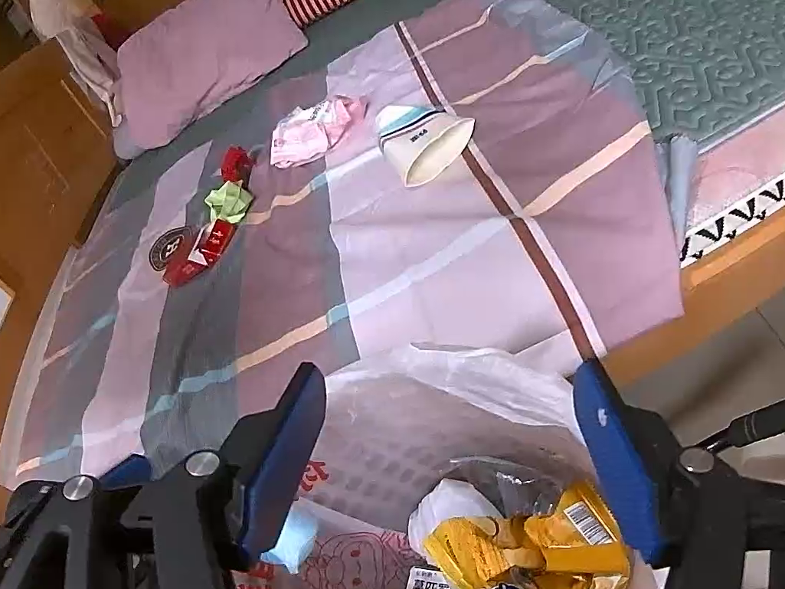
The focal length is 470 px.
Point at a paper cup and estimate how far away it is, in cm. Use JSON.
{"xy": [420, 140], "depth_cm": 43.1}
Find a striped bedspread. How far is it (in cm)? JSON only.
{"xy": [538, 247], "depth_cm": 33.5}
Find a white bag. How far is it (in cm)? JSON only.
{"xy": [407, 410], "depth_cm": 27.7}
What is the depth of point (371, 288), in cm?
37.7
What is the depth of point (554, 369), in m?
0.305
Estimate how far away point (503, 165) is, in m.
0.409
